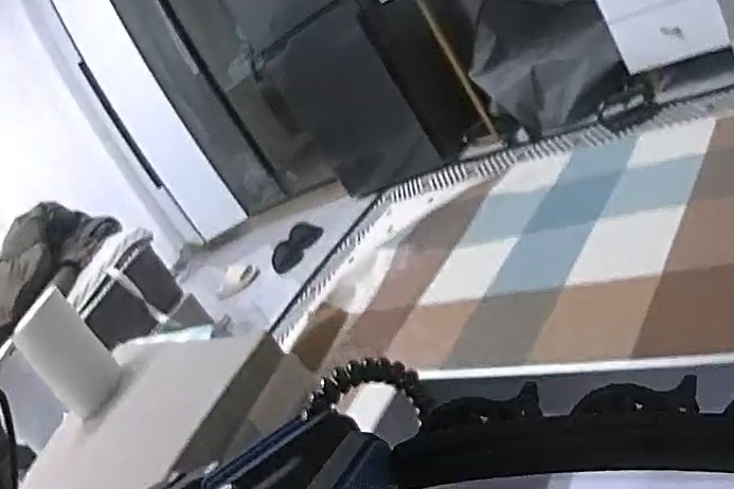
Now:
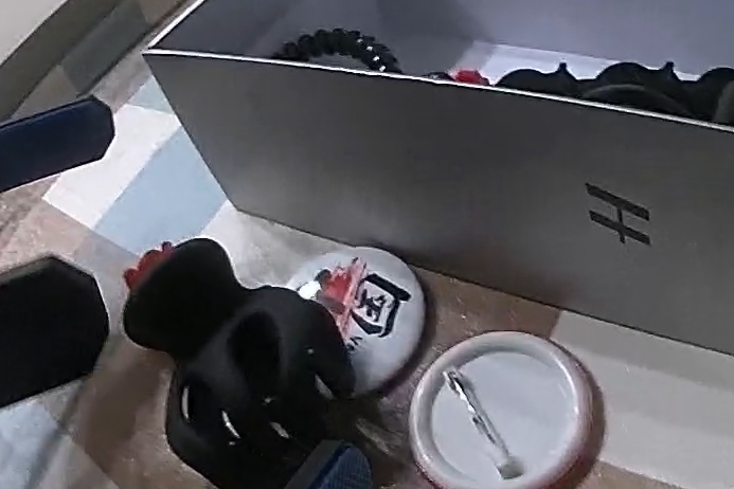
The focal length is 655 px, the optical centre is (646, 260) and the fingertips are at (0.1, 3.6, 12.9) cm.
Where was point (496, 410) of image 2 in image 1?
out of view
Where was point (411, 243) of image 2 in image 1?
out of view
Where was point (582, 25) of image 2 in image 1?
[640, 480]
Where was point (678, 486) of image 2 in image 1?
out of view
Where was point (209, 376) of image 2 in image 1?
out of view
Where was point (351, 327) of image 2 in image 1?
out of view
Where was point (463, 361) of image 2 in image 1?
out of view
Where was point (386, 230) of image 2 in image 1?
out of view
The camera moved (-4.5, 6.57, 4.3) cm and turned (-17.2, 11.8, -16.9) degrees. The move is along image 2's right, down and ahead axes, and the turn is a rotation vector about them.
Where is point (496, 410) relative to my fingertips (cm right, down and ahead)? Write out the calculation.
Match in image 1: out of view, so can't triangulate
Depth by eye ≈ 13.7 cm
Right of the camera ≈ -3.3 cm
Down from the camera ≈ 3.3 cm
From the fingertips = (right, down, depth) − fingertips = (-3.3, 3.3, 13.7) − (0.1, 3.6, 12.9) = (-3.4, -0.3, 0.8) cm
Is that point where the fingertips would close? maybe
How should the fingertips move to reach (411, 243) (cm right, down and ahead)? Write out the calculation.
Match in image 1: out of view, so can't triangulate
Depth by eye ≈ 15.6 cm
Right of the camera ≈ -5.9 cm
Down from the camera ≈ -0.4 cm
From the fingertips = (right, down, depth) − fingertips = (-5.9, -0.4, 15.6) − (0.1, 3.6, 12.9) = (-6.0, -4.0, 2.7) cm
Is that point where the fingertips would close? no
